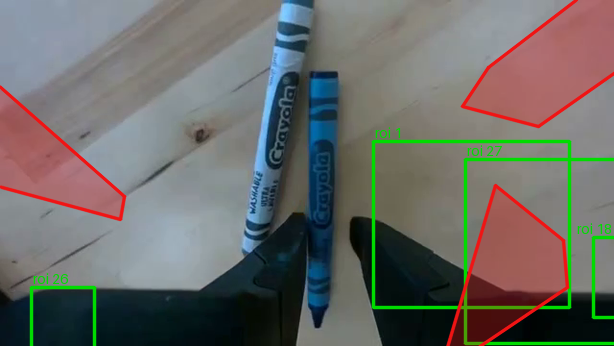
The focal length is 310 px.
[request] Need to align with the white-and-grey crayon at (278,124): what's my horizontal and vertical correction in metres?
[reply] Left 0.019 m and up 0.039 m
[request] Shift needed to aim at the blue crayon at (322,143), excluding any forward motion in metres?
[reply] Left 0.006 m and up 0.033 m
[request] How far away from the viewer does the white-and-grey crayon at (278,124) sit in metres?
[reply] 0.089 m
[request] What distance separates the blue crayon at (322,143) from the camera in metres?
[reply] 0.091 m
